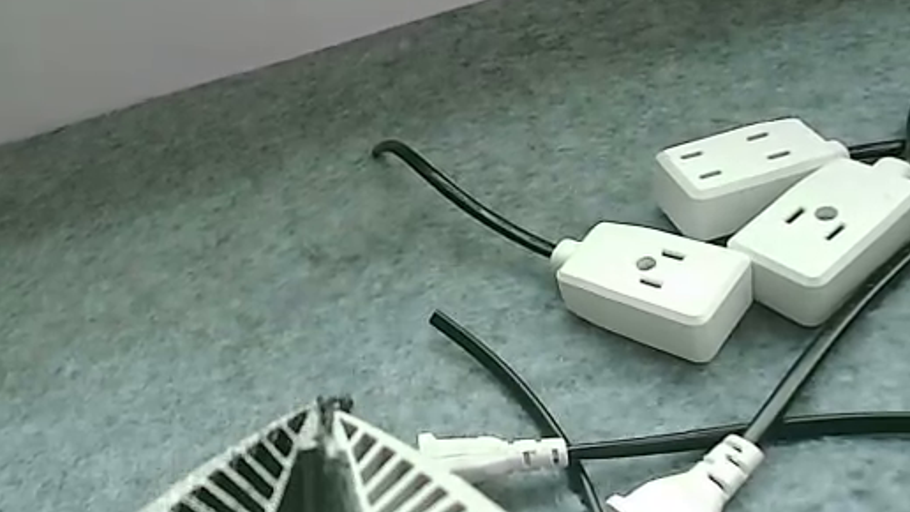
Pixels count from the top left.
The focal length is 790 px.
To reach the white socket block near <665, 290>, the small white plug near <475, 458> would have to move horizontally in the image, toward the right.
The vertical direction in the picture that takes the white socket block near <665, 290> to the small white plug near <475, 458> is down.
